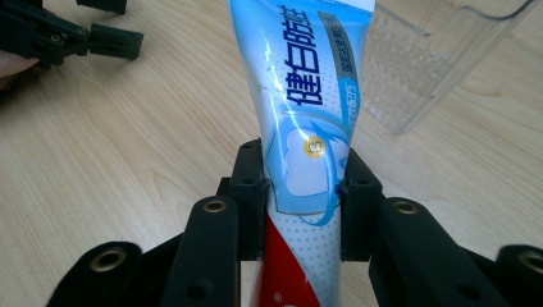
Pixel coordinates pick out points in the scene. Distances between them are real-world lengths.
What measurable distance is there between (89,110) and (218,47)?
122mm

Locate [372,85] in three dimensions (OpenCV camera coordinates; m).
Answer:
(0.068, -0.046, 0.186)

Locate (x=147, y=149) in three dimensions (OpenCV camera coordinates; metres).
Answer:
(-0.094, -0.003, 0.213)

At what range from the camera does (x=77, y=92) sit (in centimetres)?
24.0

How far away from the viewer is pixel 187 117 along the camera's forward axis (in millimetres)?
221

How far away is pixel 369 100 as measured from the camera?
20.1 centimetres

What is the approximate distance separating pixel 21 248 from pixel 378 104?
0.268m

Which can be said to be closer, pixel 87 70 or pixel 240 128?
pixel 240 128

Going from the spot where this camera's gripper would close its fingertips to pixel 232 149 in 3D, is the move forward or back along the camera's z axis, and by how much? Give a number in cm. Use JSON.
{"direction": "forward", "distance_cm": 9.4}

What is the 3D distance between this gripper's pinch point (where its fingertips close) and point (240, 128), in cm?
10.9

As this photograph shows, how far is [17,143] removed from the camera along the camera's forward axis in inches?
8.85

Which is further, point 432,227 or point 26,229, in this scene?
point 26,229

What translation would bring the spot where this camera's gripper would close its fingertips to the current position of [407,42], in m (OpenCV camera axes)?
(0.060, -0.062, 0.026)

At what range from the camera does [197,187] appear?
0.197 meters

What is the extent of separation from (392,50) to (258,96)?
0.341 feet

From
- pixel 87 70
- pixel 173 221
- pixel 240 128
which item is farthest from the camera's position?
pixel 87 70

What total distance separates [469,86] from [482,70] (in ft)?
0.062

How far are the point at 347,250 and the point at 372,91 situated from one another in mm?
138

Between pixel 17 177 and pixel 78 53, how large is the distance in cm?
10.7

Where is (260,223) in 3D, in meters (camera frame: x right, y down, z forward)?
(-0.003, 0.020, 0.081)

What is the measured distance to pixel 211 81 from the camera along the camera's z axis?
233mm

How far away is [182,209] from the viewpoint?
19.2 centimetres

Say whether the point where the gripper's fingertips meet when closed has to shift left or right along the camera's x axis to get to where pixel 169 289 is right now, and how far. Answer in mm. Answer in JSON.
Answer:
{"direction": "left", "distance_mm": 27}

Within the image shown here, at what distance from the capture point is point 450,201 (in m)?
0.179

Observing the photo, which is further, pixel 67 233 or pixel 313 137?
pixel 67 233

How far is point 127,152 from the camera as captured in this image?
0.213 meters

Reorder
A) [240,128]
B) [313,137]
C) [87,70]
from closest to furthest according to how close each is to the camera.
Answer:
[313,137], [240,128], [87,70]
